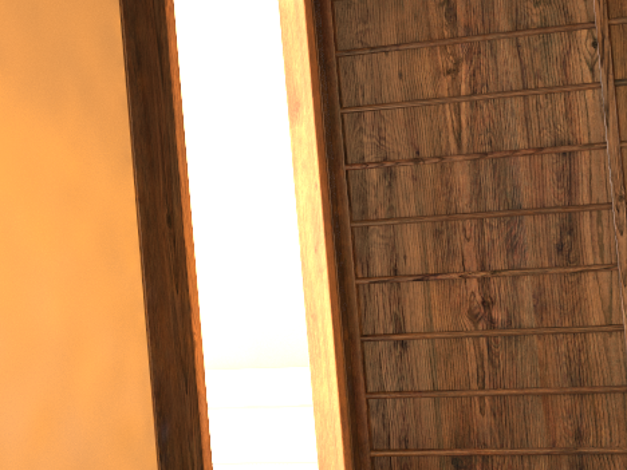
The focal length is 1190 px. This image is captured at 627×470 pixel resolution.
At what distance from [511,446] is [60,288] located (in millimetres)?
1909

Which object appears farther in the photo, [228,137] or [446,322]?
[228,137]

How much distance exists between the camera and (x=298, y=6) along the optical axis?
387 centimetres

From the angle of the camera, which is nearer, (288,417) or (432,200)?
(432,200)

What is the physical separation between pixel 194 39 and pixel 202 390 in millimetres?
4549

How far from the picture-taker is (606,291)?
12.3ft

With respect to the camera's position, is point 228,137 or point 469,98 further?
point 228,137

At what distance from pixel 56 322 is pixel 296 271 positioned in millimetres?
4738

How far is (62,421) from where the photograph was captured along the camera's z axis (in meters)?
2.49

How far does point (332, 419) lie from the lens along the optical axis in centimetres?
397

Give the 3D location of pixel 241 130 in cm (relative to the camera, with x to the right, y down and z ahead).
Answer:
(-43, -64, 725)

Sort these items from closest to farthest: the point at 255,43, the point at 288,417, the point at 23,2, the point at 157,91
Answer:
1. the point at 23,2
2. the point at 157,91
3. the point at 288,417
4. the point at 255,43

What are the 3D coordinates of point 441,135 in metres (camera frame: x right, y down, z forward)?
(0.42, -0.33, 3.88)

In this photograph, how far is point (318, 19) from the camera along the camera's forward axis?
3954 millimetres

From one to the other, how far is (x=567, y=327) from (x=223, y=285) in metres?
3.85

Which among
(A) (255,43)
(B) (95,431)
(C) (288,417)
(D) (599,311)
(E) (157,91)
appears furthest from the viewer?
(A) (255,43)

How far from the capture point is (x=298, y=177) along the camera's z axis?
12.9 feet

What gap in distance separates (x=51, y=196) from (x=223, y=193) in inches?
191

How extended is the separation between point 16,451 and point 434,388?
1.90 m

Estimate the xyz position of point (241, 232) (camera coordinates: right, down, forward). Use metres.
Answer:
(-0.43, -0.02, 7.31)

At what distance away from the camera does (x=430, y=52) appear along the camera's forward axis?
3869mm

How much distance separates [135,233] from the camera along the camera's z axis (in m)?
2.79

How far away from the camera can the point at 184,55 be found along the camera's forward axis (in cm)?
734
